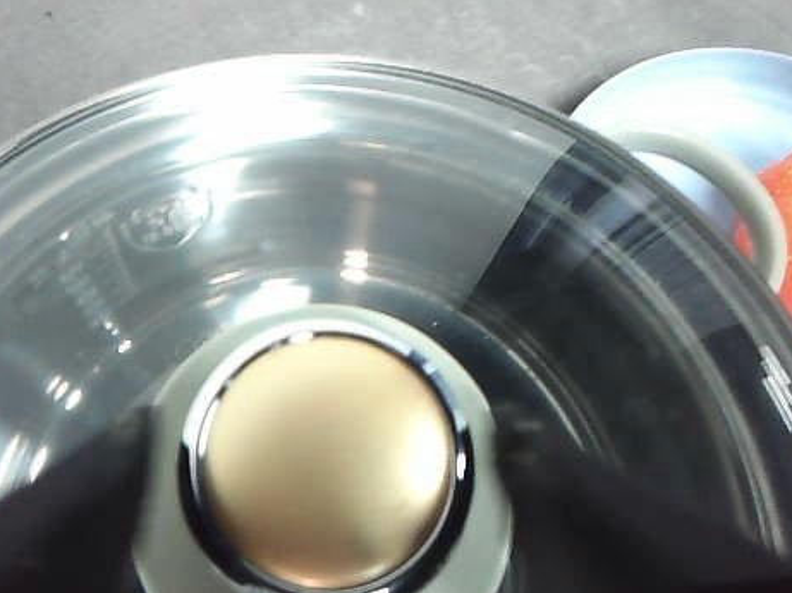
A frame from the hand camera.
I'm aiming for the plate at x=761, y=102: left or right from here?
I'd say right.

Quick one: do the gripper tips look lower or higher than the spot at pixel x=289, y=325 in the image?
The gripper tips are lower in the image.

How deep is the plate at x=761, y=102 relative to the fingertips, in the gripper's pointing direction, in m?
0.259 meters.

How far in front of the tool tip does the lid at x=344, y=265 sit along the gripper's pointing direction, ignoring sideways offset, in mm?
111 millimeters more.

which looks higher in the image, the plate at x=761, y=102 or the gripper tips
In the image, the plate at x=761, y=102 appears higher than the gripper tips.

